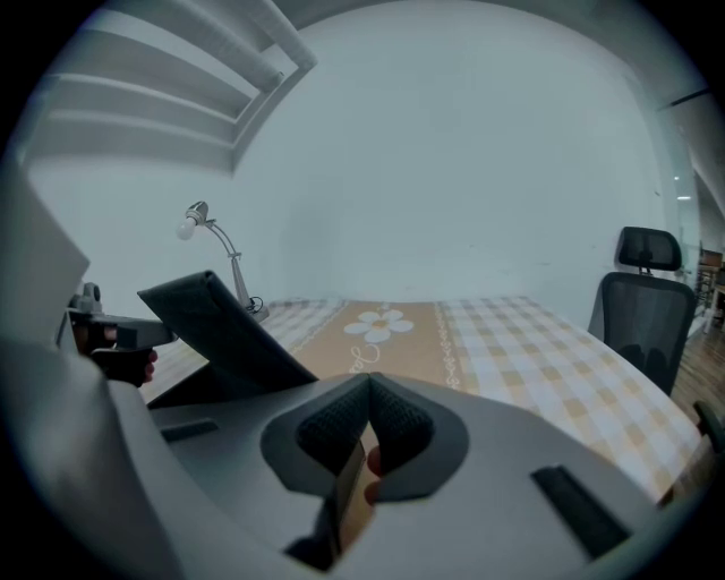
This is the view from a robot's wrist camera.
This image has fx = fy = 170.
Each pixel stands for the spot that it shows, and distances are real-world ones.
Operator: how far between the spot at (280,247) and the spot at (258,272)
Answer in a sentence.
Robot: The spot at (280,247) and the spot at (258,272) are 0.192 m apart.
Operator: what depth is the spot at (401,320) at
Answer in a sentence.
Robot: The z-distance from the camera to the spot at (401,320) is 0.450 m.
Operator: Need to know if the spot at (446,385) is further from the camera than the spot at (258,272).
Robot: no
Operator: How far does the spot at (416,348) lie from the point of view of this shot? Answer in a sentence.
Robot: Along the camera's viewing axis, the spot at (416,348) is 0.319 m out.
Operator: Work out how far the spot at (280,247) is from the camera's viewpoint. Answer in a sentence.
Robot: Along the camera's viewing axis, the spot at (280,247) is 0.670 m out.
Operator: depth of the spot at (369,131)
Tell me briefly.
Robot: The scene depth at the spot at (369,131) is 0.466 m.
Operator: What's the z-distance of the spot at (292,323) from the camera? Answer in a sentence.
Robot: The distance from the camera to the spot at (292,323) is 0.504 m.
